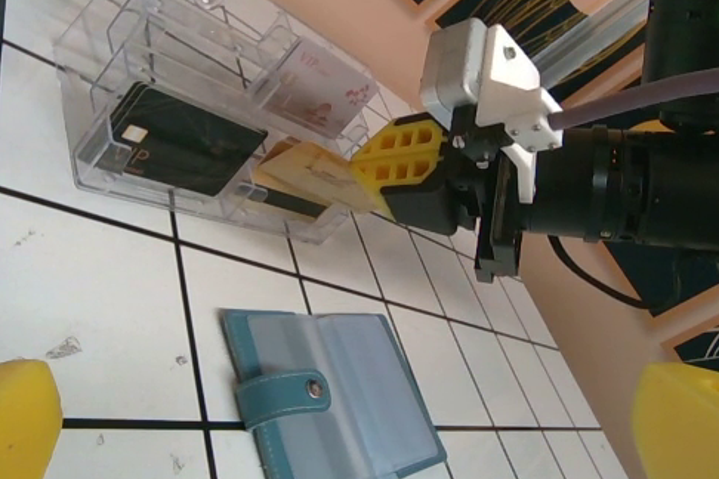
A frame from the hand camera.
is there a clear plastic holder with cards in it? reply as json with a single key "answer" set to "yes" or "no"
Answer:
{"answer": "yes"}
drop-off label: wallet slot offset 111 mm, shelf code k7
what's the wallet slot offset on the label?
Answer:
111 mm
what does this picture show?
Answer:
a robot gripper holding a card at a clear plastic card rack, with an open teal card wallet on a white tiled surface nearby.
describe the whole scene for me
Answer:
a black robot arm with a yellow gripper is reaching to a clear plastic rack that holds several cards, and it seems to be gripping a tan or gold one. below the rack, a teal card wallet with clear sleeves lies open on a white surface with black grid lines. parts of two yellow fingertips show at the left and right edges of the view.
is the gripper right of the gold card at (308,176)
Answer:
yes
